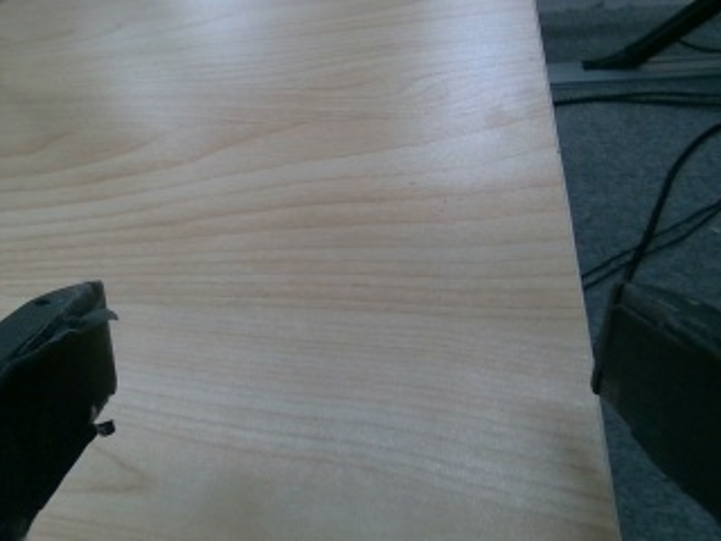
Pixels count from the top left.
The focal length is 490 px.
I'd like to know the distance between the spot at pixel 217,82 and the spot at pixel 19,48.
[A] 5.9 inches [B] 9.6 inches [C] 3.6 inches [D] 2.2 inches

[A] 5.9 inches

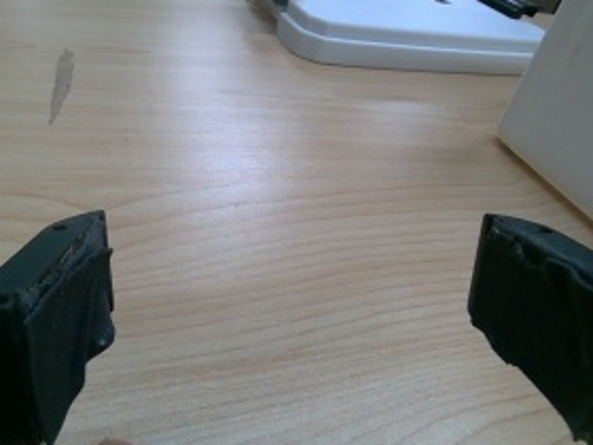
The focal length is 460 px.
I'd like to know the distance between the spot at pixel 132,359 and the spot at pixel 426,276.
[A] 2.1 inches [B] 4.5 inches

[B] 4.5 inches

